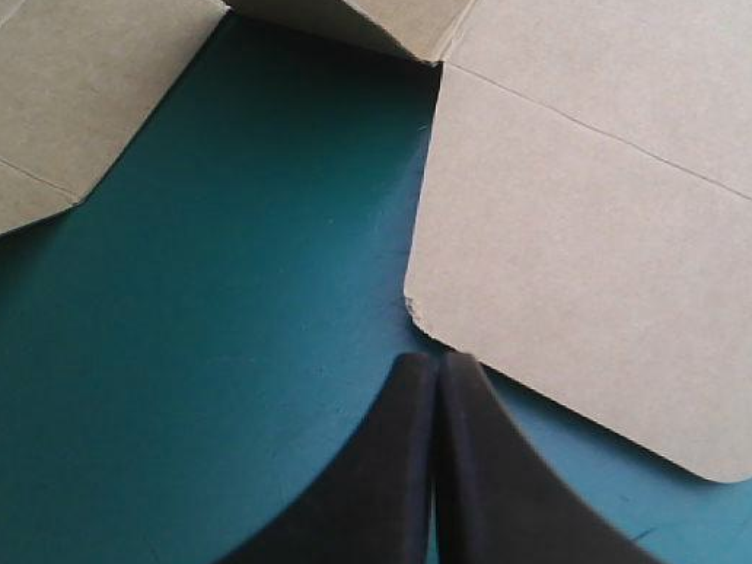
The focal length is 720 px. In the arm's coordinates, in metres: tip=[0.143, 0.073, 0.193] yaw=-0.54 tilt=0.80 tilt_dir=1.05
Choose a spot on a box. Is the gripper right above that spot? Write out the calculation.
Box: at (647, 265)
Going straight down, the gripper lands at: (435, 472)
Offset right in the image ≈ 0.074 m
Offset up in the image ≈ 0.070 m
Image right, in the arm's axes = (cos(yaw), sin(yaw)) = (cos(-0.54), sin(-0.54)) = (0.858, -0.514)
Image up, in the arm's axes = (-sin(yaw), cos(yaw)) = (0.514, 0.858)
Move = offset right × image right + offset up × image up = 0.074 × (0.858, -0.514) + 0.070 × (0.514, 0.858) = (0.099, 0.022) m
Goal = tip + move = (0.143, 0.073) + (0.099, 0.022) = (0.242, 0.095) m
Distance to move = √(0.099² + 0.022²) = 0.101 m
Lined up (within 0.02 m)? 0.101 ≥ 0.02, so no
